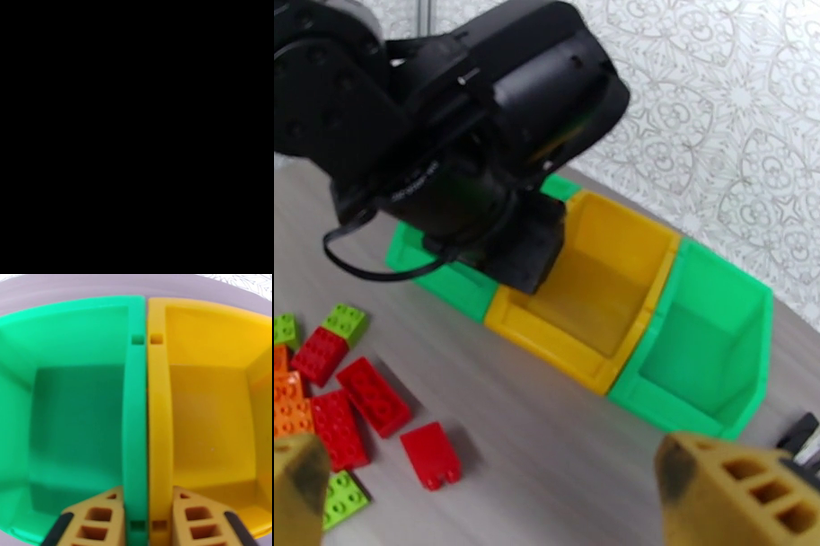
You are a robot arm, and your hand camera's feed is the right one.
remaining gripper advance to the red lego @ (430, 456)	97mm
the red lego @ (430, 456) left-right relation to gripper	Left
